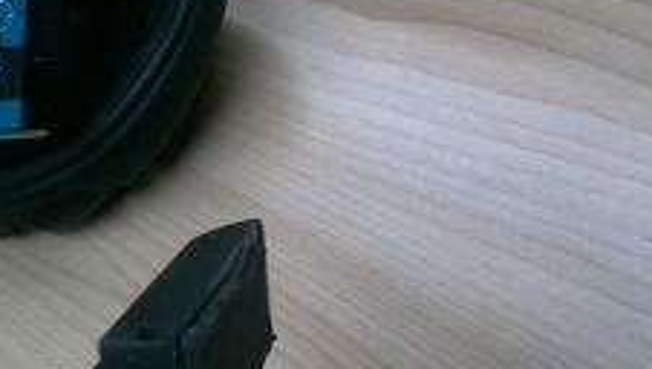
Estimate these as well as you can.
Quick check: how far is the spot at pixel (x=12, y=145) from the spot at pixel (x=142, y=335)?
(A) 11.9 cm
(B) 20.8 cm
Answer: (A) 11.9 cm
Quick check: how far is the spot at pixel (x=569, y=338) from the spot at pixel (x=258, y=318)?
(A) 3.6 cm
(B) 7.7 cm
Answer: (B) 7.7 cm
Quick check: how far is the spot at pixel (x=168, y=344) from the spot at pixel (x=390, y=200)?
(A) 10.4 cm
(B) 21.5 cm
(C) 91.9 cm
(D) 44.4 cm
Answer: (A) 10.4 cm
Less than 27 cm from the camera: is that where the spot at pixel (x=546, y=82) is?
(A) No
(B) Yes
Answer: (B) Yes
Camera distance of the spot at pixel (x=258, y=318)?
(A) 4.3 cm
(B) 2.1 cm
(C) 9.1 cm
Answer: (C) 9.1 cm
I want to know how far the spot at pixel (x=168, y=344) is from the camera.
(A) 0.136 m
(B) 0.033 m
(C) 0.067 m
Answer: (C) 0.067 m
